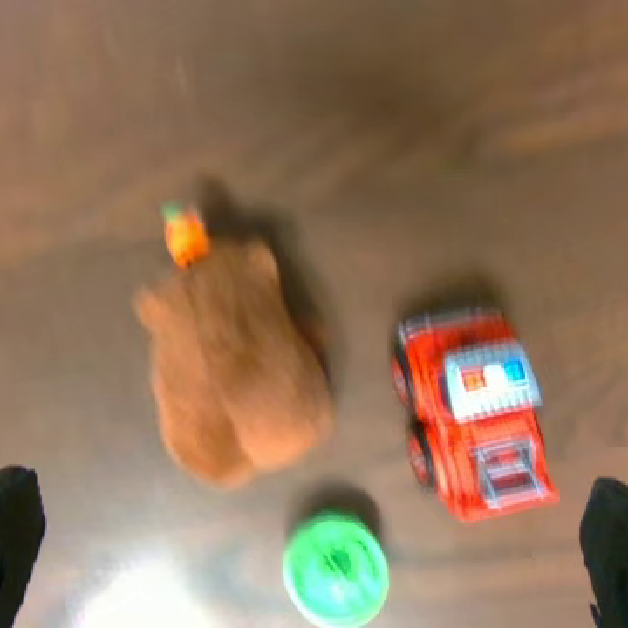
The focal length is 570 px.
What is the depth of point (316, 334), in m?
0.320
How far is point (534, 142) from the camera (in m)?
0.329
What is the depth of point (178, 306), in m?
0.250
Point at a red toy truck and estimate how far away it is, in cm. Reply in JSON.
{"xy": [466, 382], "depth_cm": 24.9}
